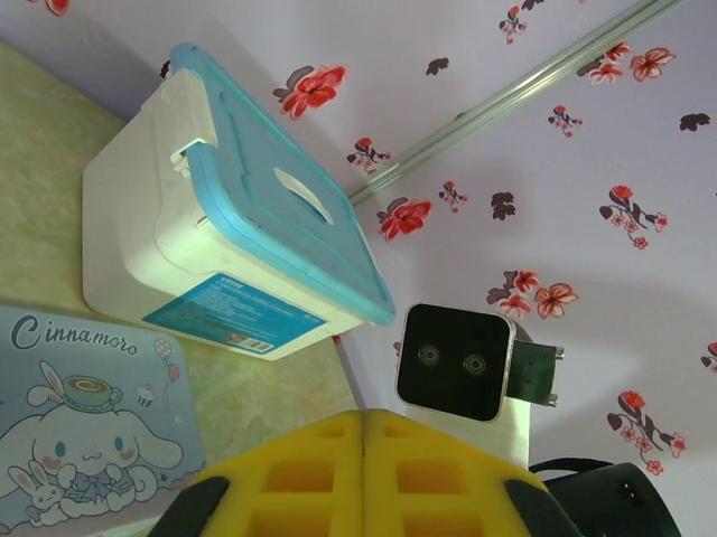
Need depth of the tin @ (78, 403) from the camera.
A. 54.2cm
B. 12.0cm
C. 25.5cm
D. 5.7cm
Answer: C.
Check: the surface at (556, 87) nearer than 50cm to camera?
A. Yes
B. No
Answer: B.
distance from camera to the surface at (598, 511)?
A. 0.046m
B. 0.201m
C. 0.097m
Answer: B.
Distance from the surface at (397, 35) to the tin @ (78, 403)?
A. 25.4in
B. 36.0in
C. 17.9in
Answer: A.
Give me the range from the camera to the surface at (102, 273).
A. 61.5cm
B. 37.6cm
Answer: B.
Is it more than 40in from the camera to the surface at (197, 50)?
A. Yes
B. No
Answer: B.
